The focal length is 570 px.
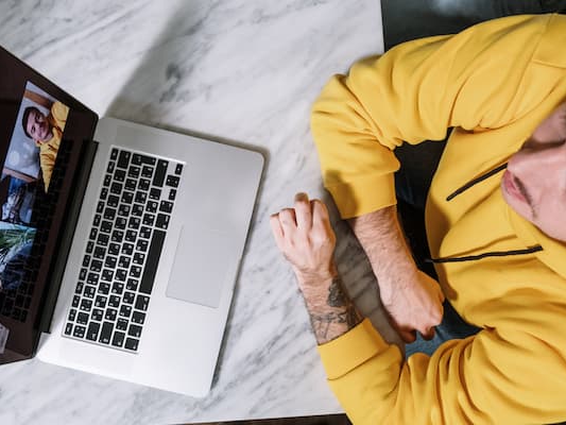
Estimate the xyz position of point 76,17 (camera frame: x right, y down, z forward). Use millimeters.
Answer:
(-300, -284, 833)

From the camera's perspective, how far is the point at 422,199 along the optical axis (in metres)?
1.05

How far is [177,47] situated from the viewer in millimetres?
837

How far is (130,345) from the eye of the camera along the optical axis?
2.62 feet

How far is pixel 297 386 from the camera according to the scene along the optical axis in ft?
2.71

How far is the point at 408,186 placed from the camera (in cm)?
106

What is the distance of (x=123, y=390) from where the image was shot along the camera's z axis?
81 centimetres

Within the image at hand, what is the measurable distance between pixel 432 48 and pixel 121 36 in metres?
0.44

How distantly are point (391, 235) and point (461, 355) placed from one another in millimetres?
196

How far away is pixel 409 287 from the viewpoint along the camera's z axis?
85cm

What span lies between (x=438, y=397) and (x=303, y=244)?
277 mm

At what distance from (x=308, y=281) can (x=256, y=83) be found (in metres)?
0.30

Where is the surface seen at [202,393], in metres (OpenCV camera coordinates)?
(-0.11, 0.25, 0.80)

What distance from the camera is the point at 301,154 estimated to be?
85cm

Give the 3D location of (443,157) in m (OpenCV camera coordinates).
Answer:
(0.25, -0.09, 0.91)

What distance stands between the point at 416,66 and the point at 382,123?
0.09 metres

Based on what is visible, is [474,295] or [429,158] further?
[429,158]

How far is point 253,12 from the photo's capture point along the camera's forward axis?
0.84m

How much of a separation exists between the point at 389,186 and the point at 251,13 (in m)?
0.33

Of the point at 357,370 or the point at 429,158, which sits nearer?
the point at 357,370
